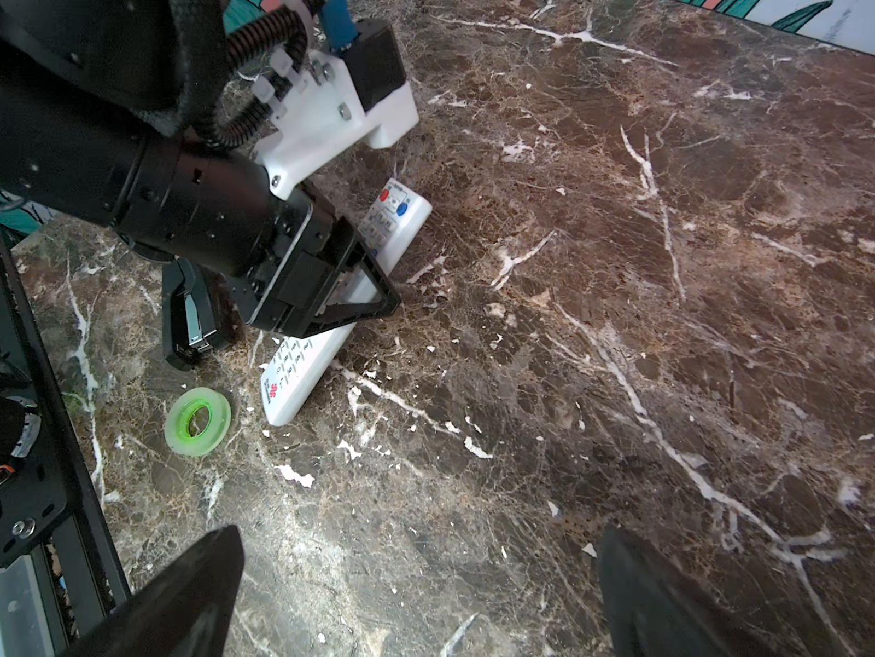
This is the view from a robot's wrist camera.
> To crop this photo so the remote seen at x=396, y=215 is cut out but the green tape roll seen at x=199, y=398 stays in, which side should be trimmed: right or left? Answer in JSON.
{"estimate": "right"}
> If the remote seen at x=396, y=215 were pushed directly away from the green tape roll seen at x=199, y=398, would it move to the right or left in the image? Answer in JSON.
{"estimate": "right"}
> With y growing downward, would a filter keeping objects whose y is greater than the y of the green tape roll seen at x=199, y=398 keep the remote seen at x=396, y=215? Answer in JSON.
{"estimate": "no"}
